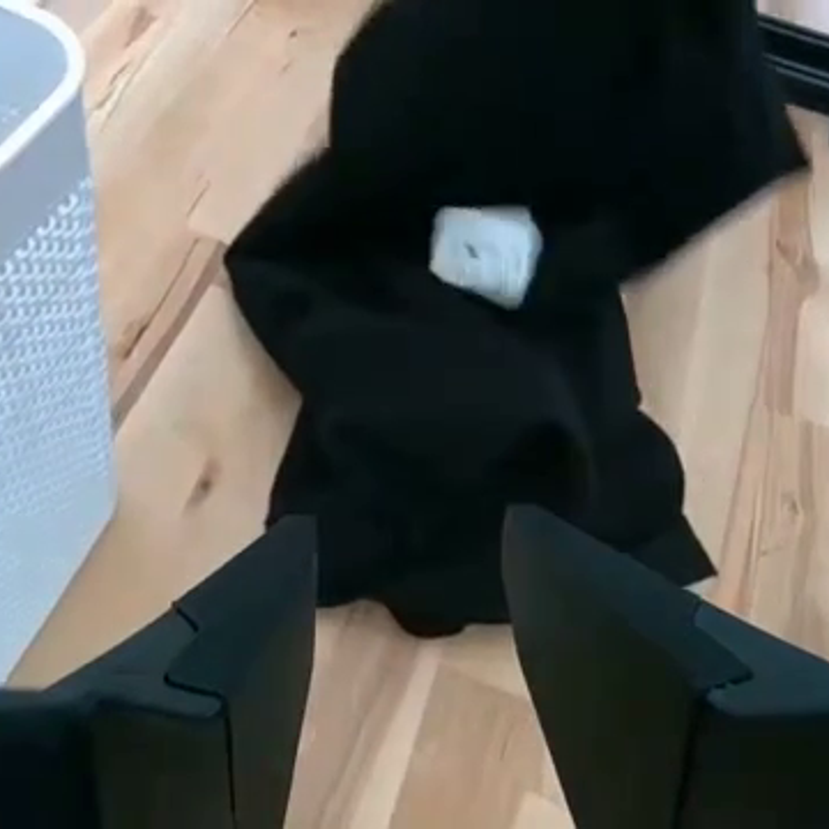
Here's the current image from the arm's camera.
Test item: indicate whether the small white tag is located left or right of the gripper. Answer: right
